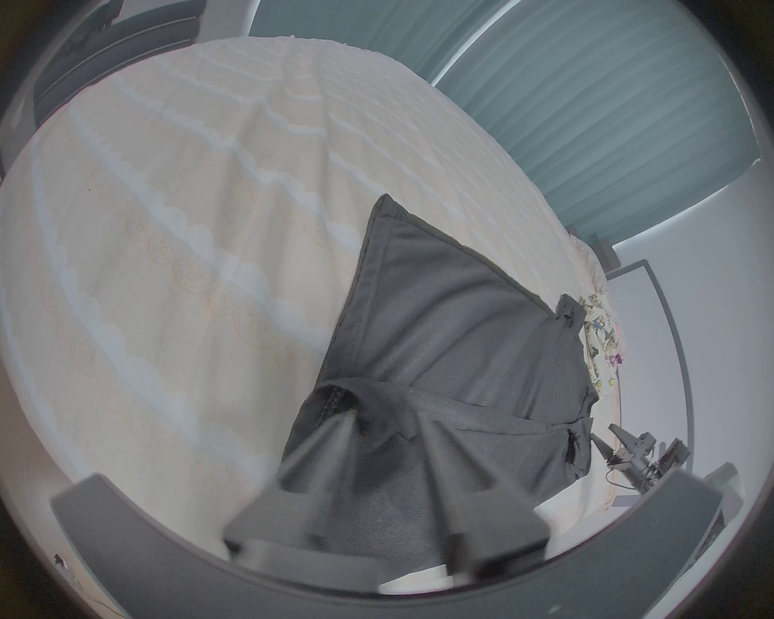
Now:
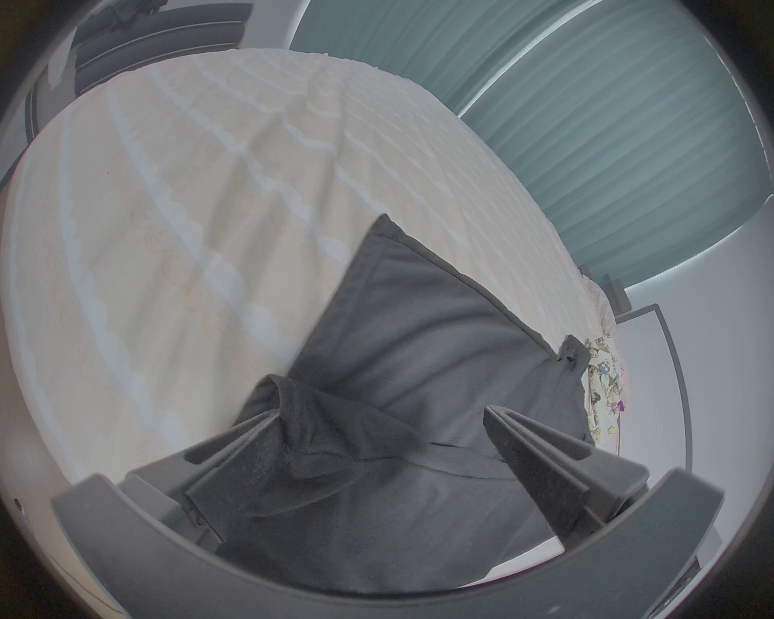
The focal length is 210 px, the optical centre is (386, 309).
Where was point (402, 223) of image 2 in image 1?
[402, 201]
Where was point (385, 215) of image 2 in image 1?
[386, 195]
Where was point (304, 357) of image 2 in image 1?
[338, 343]
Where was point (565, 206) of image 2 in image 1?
[547, 167]
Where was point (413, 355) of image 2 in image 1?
[433, 327]
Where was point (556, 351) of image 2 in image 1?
[554, 310]
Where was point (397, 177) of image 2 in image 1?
[388, 155]
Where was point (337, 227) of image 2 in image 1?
[343, 212]
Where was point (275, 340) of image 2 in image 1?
[307, 331]
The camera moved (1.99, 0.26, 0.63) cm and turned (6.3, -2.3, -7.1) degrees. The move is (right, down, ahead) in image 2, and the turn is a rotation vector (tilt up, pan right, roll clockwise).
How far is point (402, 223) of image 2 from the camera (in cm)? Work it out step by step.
In image 1: (402, 201)
Lens distortion: too large to triangulate
Depth by eye ≈ 20.4 cm
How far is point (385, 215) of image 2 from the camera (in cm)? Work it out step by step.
In image 1: (386, 195)
Lens distortion: too large to triangulate
Depth by eye ≈ 17.4 cm
